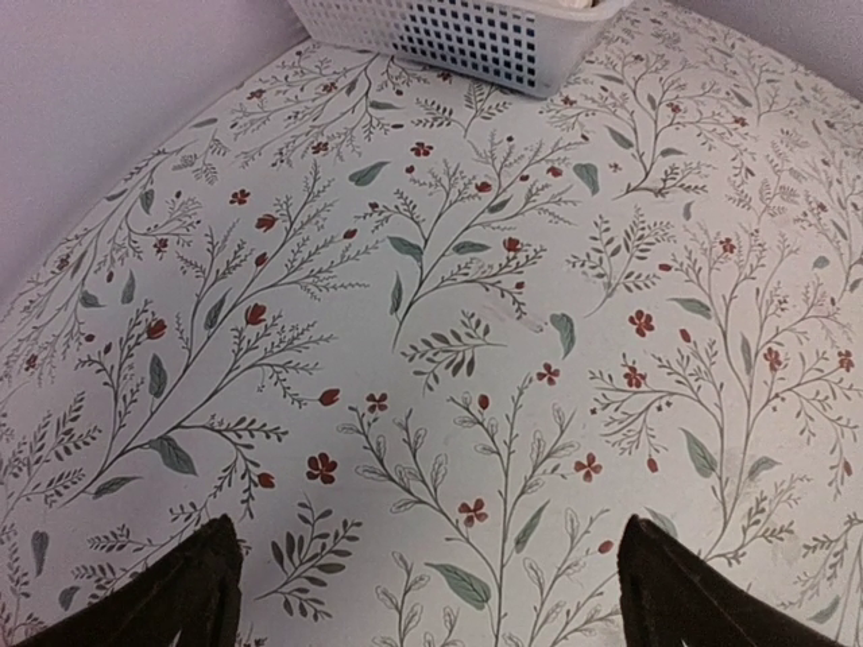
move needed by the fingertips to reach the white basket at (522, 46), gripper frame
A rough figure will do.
right by 69 millimetres / up by 142 millimetres / forward by 292 millimetres
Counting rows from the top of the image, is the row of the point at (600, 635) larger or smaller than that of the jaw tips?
larger
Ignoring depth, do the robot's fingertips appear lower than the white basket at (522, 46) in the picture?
yes
